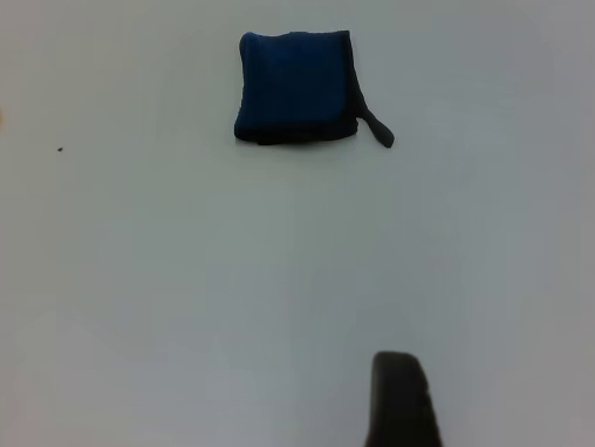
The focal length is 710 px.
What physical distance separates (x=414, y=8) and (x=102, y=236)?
0.355 m

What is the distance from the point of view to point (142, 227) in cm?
54.2

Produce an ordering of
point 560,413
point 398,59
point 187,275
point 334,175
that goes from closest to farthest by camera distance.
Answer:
1. point 560,413
2. point 187,275
3. point 334,175
4. point 398,59

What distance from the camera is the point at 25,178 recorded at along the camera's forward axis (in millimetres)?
563

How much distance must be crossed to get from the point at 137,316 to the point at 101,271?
0.047 metres

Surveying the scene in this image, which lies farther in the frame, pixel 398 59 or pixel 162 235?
pixel 398 59

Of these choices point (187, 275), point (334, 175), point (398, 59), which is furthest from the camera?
point (398, 59)

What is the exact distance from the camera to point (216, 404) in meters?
0.474

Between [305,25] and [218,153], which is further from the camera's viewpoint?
[305,25]

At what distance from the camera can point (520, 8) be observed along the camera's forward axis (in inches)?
26.22

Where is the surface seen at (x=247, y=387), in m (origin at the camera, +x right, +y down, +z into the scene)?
(-0.033, 0.110, 0.480)

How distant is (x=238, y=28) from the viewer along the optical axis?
651mm

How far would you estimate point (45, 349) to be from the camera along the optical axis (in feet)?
1.612

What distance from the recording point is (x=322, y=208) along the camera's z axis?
1.813 ft

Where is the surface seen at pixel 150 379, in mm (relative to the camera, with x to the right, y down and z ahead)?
(-99, 105, 482)

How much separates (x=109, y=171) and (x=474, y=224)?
0.289 meters

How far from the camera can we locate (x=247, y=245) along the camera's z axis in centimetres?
53.5

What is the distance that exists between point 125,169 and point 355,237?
7.55 inches

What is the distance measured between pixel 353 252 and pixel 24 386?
0.247 m

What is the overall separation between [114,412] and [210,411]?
0.063 metres

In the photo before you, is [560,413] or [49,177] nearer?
[560,413]

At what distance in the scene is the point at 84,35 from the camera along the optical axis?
0.643 metres

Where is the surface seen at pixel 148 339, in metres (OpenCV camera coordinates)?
(-0.104, 0.081, 0.496)
